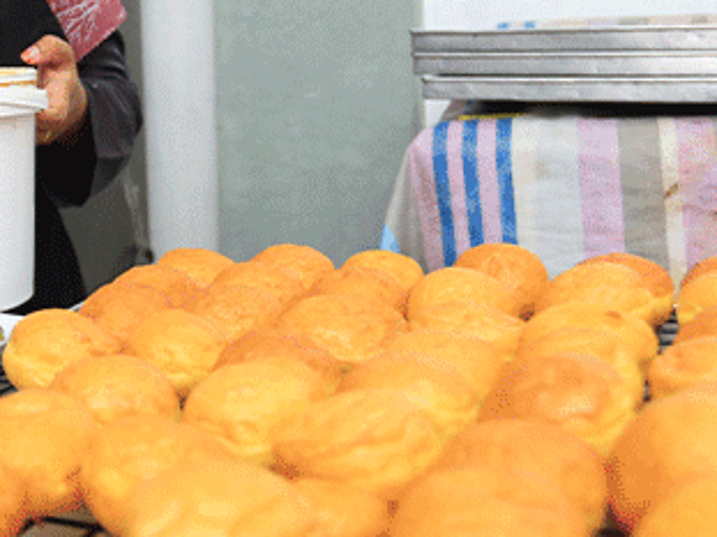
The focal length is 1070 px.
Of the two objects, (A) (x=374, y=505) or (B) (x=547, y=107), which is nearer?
(A) (x=374, y=505)

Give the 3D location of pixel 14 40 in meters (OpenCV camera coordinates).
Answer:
(-0.57, -0.38, 1.68)

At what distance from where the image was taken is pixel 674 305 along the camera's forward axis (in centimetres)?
99

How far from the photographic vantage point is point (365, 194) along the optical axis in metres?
2.76

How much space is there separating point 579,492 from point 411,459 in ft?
0.29

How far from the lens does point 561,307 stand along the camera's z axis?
2.68 feet

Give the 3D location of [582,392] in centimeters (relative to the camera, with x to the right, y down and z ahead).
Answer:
(12, 7, 65)

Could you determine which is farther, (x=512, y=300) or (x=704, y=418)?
(x=512, y=300)

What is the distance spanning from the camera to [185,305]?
926 millimetres

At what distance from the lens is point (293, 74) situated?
8.96ft

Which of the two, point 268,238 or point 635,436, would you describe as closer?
point 635,436

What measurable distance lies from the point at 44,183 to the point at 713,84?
1163 millimetres

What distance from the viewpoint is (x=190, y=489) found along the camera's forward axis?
50 cm

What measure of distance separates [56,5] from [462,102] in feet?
2.90

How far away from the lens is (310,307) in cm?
83

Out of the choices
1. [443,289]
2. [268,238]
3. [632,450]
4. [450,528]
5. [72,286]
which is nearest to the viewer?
[450,528]

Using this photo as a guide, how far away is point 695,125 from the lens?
193 cm

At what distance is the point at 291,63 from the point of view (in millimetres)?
2729

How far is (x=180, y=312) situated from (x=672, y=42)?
1.39 m

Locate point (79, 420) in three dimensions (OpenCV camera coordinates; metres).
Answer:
(-0.16, 0.09, 0.62)

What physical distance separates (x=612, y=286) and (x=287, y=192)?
1979 millimetres

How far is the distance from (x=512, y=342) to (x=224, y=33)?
210cm

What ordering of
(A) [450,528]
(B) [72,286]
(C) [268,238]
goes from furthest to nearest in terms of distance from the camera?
(C) [268,238], (B) [72,286], (A) [450,528]
